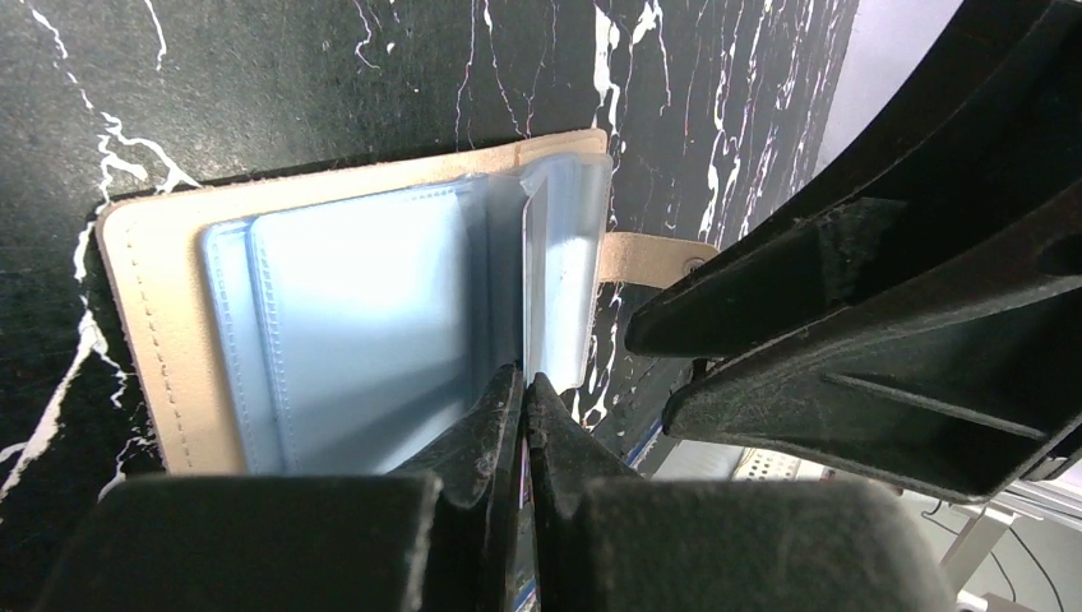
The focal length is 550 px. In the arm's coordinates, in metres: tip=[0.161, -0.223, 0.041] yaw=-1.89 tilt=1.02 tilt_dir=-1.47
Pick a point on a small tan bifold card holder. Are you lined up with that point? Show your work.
Small tan bifold card holder: at (152, 228)
Spot straight below the gripper: (471, 355)
Offset right in the picture ≈ -0.064 m
Offset up in the picture ≈ 0.058 m
Picture right, in the arm's axes = (cos(yaw), sin(yaw)) = (cos(-1.89), sin(-1.89)) = (-0.314, -0.949)
Picture up, in the arm's axes = (-sin(yaw), cos(yaw)) = (0.949, -0.314)
Move = offset right × picture right + offset up × picture up = -0.064 × (-0.314, -0.949) + 0.058 × (0.949, -0.314) = (0.075, 0.043) m
Goal = tip + move = (0.161, -0.223) + (0.075, 0.043) = (0.236, -0.180) m
Distance to move = √(0.075² + 0.043²) = 0.086 m
Lined up (within 0.02 m)? 0.086 ≥ 0.02, so no
